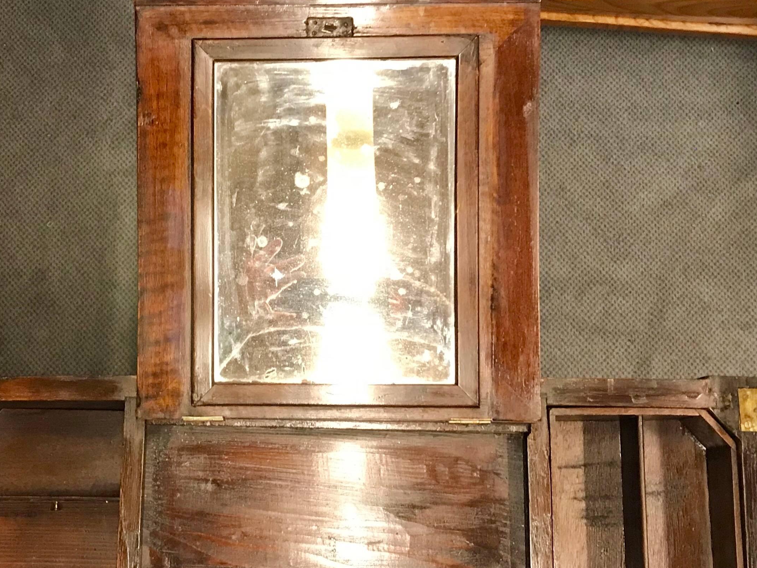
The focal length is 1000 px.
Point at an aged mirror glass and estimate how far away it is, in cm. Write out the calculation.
Position in the image: (334, 221)
Endpoints: (334, 60), (334, 384)
Span in pixels = 384 - 60 = 324 px
True span ≈ 30.4 cm
Depth = focal length * true span / span in pixels = 1000 * 30.4 / 324 = 93.8 cm
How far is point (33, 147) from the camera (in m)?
1.454
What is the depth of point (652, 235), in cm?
145.3
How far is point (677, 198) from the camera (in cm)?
146.0
